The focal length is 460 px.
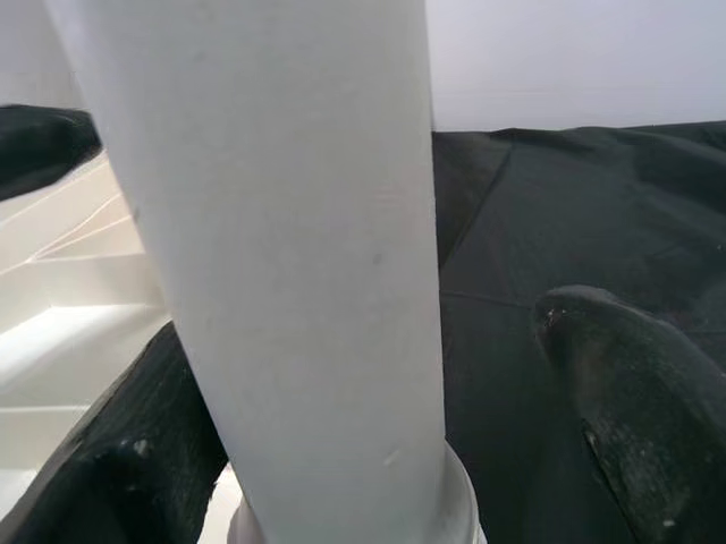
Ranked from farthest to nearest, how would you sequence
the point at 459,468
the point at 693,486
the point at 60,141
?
the point at 60,141
the point at 459,468
the point at 693,486

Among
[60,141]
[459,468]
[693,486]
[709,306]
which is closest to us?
[693,486]

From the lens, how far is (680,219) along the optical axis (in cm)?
32.4

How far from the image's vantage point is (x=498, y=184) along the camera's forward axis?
1.332 feet

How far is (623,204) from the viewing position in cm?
34.6

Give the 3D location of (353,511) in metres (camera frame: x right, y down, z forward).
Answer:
(-0.001, 0.036, 0.067)

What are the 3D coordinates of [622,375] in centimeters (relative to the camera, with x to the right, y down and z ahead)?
(4.0, 1.7, 7.0)

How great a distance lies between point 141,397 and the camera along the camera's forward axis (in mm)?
61

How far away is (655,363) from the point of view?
0.066 metres

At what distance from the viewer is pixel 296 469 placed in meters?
0.064

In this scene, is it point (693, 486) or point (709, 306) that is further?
point (709, 306)

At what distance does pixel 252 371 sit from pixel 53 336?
0.318 metres

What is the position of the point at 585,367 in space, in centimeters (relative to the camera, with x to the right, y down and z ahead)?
(3.8, 1.8, 7.9)

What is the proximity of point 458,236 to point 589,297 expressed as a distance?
0.863 feet

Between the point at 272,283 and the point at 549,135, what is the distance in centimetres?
47.4

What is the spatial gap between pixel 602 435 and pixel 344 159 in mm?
61

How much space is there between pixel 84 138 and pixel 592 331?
0.204 metres

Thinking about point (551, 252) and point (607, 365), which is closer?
point (607, 365)

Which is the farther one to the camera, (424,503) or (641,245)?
(641,245)

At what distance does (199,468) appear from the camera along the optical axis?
67 millimetres

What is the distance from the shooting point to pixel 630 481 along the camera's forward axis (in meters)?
0.067

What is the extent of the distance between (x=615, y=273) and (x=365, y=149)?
11.13 inches

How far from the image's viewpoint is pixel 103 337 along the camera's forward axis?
0.980 ft
